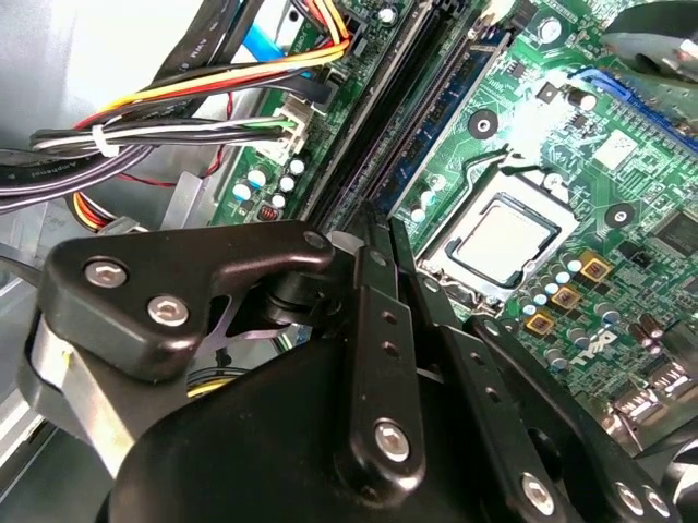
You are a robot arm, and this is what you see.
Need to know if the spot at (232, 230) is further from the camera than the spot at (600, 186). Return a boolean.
false
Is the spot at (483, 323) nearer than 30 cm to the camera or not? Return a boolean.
true
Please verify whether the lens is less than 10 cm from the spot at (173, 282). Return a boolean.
true
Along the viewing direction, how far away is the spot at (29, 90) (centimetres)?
19.3
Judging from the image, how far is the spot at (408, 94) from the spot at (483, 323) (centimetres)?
9.2
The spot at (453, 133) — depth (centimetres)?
17.5
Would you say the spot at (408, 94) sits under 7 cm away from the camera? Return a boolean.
false
